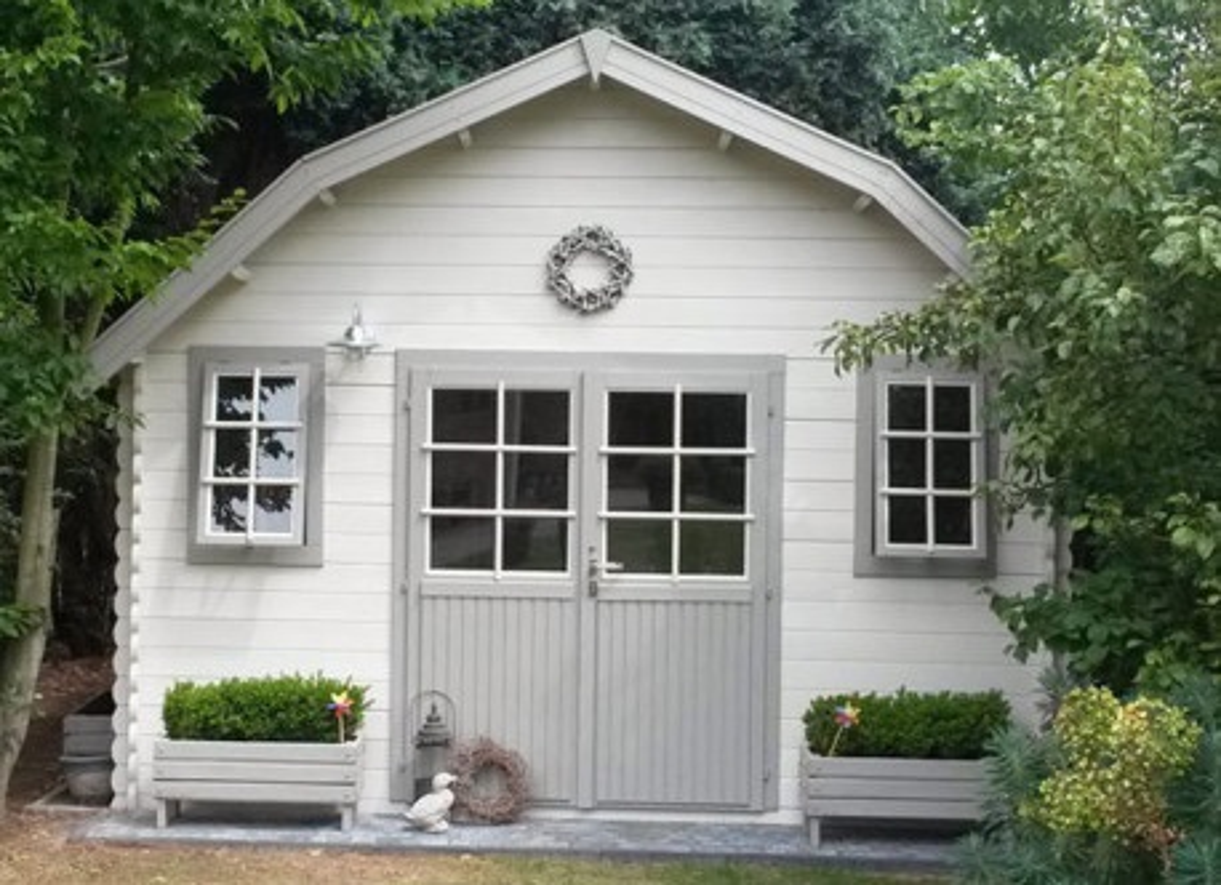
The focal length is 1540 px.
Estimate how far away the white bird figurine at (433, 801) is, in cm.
722.7
